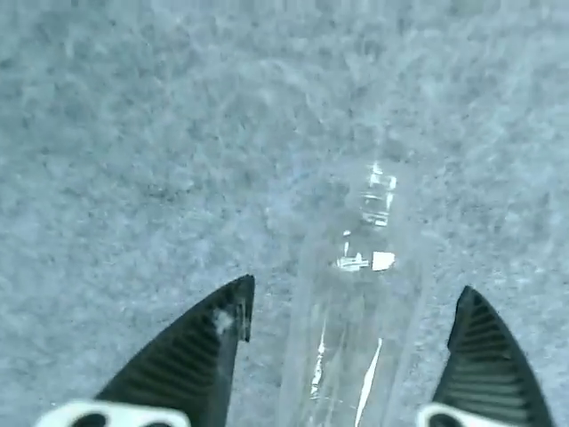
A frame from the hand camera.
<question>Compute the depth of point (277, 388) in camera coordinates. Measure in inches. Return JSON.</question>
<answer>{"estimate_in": 6.8}</answer>
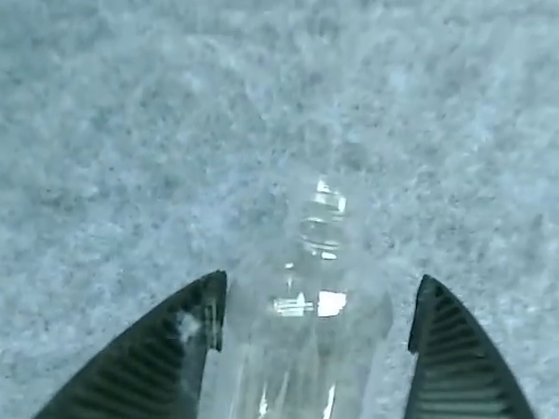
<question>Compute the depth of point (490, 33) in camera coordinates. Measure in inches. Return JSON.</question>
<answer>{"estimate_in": 4.8}</answer>
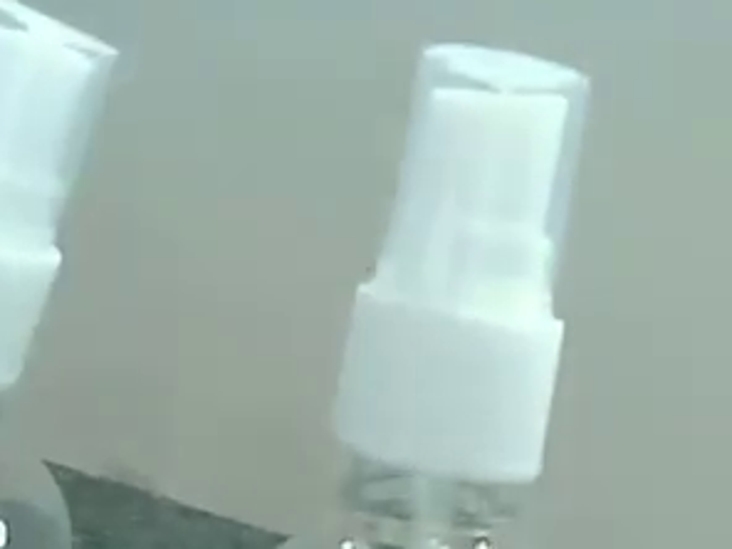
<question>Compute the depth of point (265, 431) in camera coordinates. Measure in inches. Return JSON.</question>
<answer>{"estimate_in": 13.2}</answer>
